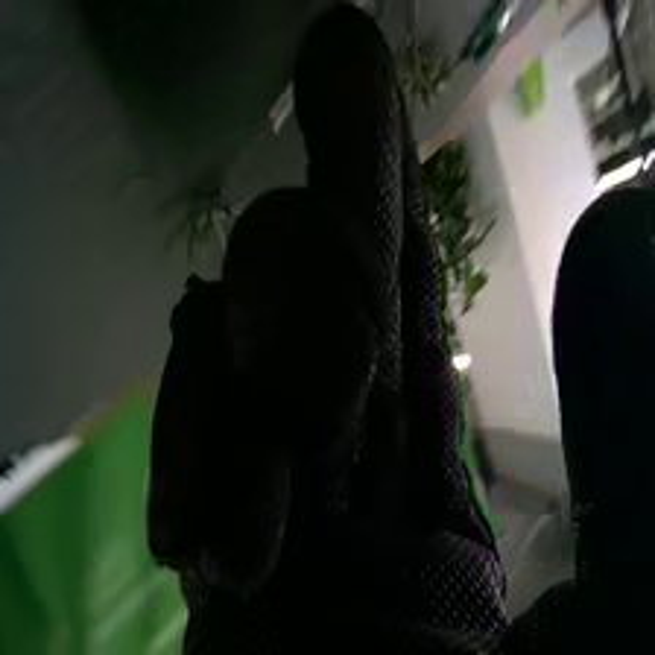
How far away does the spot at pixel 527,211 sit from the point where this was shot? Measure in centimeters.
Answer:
246.6 centimeters
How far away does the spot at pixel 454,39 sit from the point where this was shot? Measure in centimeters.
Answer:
18.6 centimeters
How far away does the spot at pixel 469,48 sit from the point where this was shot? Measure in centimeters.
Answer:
20.4 centimeters
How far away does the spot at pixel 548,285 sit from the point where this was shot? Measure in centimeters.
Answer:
250.1 centimeters
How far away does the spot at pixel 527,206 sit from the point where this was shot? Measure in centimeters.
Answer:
246.8 centimeters
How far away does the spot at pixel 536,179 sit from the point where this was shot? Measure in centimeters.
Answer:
249.9 centimeters
